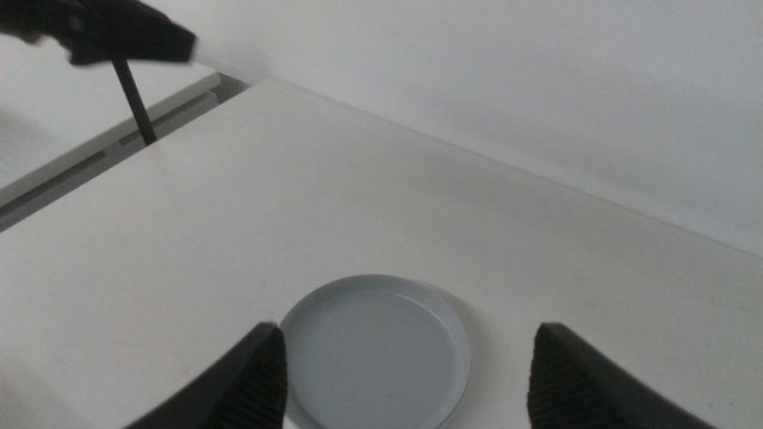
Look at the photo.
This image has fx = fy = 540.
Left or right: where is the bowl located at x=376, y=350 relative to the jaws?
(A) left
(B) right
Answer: (A)
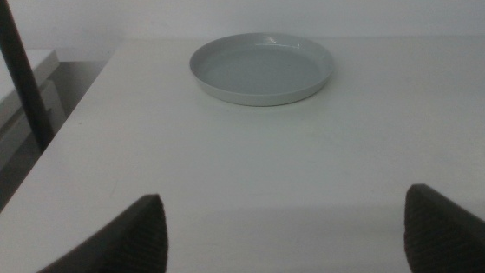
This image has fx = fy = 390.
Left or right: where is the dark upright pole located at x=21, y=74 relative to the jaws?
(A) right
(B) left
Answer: (B)
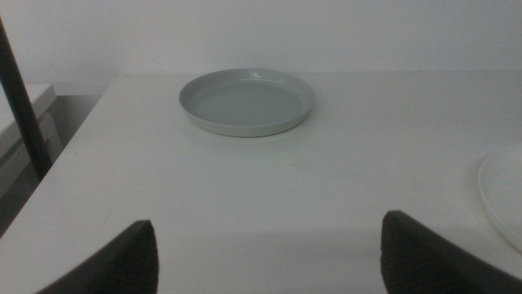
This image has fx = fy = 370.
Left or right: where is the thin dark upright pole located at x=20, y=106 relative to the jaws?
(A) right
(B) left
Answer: (B)
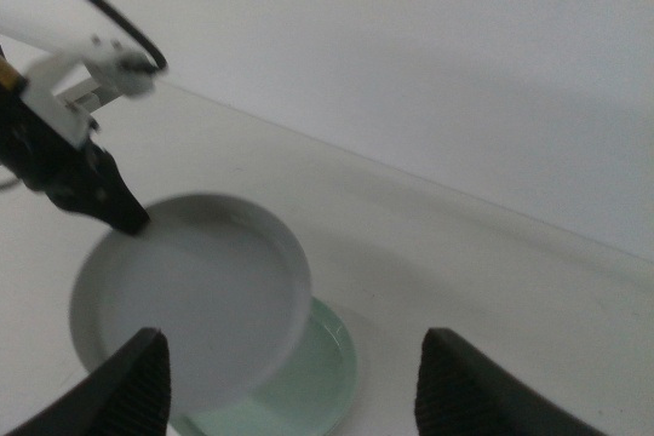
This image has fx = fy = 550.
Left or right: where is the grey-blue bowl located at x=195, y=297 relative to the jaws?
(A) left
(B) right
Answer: (A)
